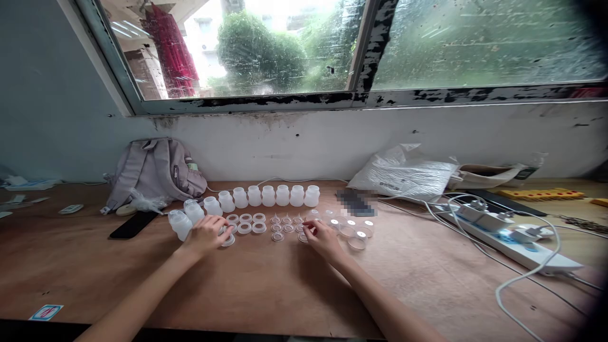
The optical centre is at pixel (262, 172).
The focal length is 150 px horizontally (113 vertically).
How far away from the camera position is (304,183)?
75.4 cm

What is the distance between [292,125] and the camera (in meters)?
0.608

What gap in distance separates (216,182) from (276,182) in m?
0.330

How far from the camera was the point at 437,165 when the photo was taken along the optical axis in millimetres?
606

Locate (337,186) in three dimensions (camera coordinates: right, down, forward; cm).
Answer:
(34.9, 8.9, 70.1)

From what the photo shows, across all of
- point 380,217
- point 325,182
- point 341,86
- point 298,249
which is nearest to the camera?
point 298,249

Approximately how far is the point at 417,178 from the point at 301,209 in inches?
18.21

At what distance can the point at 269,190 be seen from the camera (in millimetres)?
542

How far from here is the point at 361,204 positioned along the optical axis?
22.10 inches

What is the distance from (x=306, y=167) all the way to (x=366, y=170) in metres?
0.245

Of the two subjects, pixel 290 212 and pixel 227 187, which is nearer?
pixel 290 212

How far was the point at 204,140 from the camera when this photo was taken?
671 mm

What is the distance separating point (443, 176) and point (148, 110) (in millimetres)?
1206

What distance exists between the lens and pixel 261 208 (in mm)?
562

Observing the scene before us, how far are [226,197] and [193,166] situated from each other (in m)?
0.299

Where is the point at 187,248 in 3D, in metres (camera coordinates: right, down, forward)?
(-0.157, 0.212, 0.314)

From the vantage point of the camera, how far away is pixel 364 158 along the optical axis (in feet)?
2.204

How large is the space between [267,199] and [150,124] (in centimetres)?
63.6

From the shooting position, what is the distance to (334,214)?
510 millimetres

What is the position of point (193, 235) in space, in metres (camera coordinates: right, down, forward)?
(-0.154, 0.189, 0.338)

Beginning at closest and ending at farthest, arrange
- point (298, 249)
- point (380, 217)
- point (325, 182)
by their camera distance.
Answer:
1. point (298, 249)
2. point (380, 217)
3. point (325, 182)

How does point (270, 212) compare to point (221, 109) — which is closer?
point (270, 212)
